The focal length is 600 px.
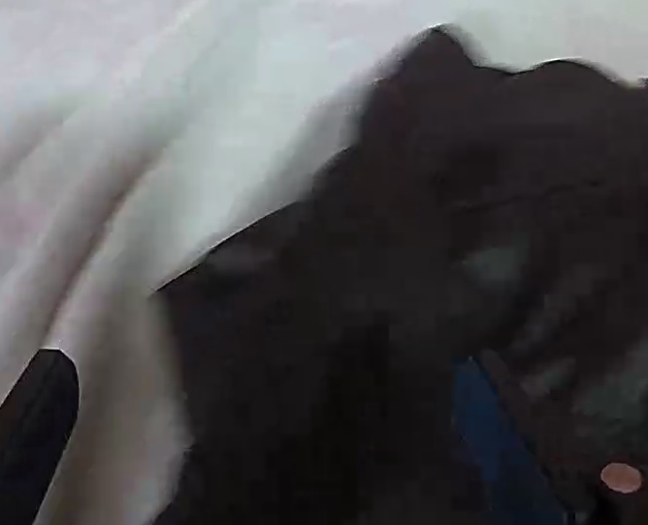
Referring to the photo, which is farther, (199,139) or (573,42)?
(573,42)

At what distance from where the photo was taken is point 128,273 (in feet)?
0.68

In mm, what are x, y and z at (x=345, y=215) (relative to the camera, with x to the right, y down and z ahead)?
(7, -16, 198)

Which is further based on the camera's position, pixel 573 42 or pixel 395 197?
pixel 573 42

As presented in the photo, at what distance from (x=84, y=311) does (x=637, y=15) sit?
42.8cm

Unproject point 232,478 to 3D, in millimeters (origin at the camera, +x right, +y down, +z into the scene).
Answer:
(-24, 59, 153)

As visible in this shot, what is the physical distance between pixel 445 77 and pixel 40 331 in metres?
0.20

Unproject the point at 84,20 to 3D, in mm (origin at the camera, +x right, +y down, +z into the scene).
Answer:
(-125, -127, 277)

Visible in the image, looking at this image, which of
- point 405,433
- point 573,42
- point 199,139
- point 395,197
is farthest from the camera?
point 573,42

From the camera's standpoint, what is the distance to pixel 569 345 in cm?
17.3

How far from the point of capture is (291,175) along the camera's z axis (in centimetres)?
24.9

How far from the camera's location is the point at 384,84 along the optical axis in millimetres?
246

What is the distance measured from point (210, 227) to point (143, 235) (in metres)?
0.03

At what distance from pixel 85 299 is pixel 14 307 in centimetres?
2.7

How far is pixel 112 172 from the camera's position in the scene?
0.748ft

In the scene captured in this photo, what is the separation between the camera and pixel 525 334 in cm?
17.6

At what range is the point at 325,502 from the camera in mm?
152

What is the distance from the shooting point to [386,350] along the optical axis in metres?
0.17

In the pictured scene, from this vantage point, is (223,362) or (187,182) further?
(187,182)

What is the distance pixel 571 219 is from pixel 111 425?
17.2 cm

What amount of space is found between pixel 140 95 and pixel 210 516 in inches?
7.35

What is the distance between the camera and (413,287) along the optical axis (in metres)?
0.18

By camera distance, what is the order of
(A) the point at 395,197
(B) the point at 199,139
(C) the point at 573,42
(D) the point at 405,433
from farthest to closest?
1. (C) the point at 573,42
2. (B) the point at 199,139
3. (A) the point at 395,197
4. (D) the point at 405,433
